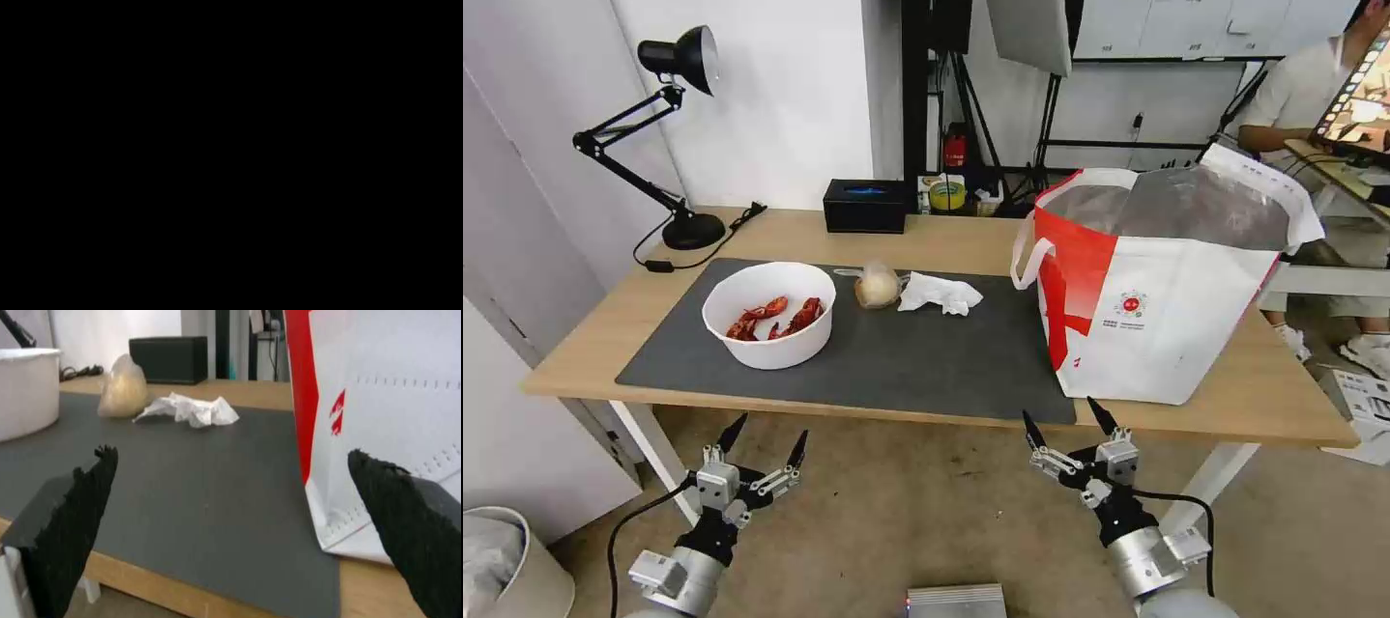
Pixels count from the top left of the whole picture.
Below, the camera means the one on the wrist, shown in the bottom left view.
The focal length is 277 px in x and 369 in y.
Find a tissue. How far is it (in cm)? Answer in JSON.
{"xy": [191, 411], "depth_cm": 43.9}
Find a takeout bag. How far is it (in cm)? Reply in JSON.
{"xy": [401, 394], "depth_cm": 16.3}
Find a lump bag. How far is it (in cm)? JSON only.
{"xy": [123, 389], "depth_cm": 48.4}
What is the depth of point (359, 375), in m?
0.174
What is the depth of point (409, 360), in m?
0.158
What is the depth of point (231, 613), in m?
0.184
